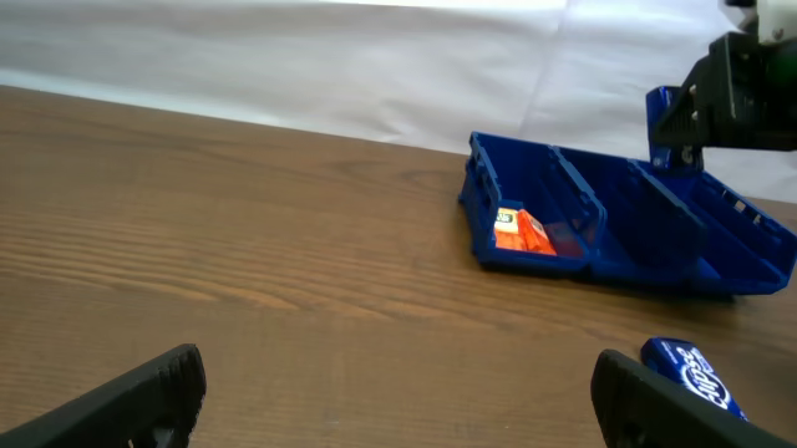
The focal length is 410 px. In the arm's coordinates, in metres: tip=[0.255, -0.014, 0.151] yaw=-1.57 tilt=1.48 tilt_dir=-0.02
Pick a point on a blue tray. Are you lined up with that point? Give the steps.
Blue tray: at (649, 228)
Where the gripper would land if lowered vertically: below the picture
Offset right in the picture ≈ 0.278 m
Offset up in the picture ≈ 0.312 m
Picture right, in the arm's axes = (cos(yaw), sin(yaw)) = (cos(-1.57), sin(-1.57)) = (0.001, -1.000)
Picture up, in the arm's axes = (-sin(yaw), cos(yaw)) = (1.000, 0.001)
Move = offset right × picture right + offset up × picture up = 0.278 × (0.001, -1.000) + 0.312 × (1.000, 0.001) = (0.312, -0.278) m
Goal = tip + move = (0.255, -0.014) + (0.312, -0.278) = (0.567, -0.292) m
Distance to move = √(0.312² + (-0.278)²) = 0.418 m
Lined up (within 0.02 m)? 0.418 ≥ 0.02, so no
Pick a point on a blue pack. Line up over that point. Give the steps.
Blue pack: at (674, 356)
Where the gripper would land if lowered vertically: below the picture
Offset right in the picture ≈ 0.231 m
Offset up in the picture ≈ 0.154 m
Picture right, in the arm's axes = (cos(yaw), sin(yaw)) = (cos(-1.57), sin(-1.57)) = (0.001, -1.000)
Picture up, in the arm's axes = (-sin(yaw), cos(yaw)) = (1.000, 0.001)
Move = offset right × picture right + offset up × picture up = 0.231 × (0.001, -1.000) + 0.154 × (1.000, 0.001) = (0.154, -0.231) m
Goal = tip + move = (0.255, -0.014) + (0.154, -0.231) = (0.409, -0.245) m
Distance to move = √(0.154² + (-0.231)²) = 0.278 m
Lined up before moving (within 0.02 m)? 0.278 ≥ 0.02, so no
